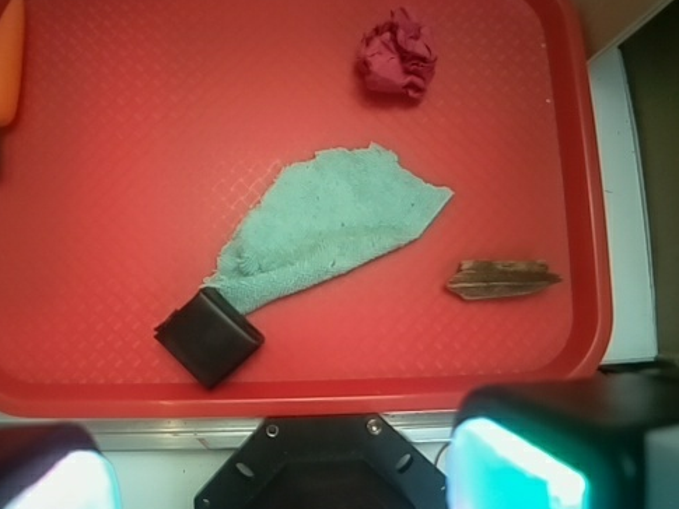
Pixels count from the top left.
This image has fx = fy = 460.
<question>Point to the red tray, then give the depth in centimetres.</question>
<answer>(284, 390), 27.1 cm</answer>
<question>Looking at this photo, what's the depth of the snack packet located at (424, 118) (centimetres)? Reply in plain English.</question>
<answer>I don't see a snack packet.</answer>
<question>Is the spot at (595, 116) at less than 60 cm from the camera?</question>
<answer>Yep</answer>
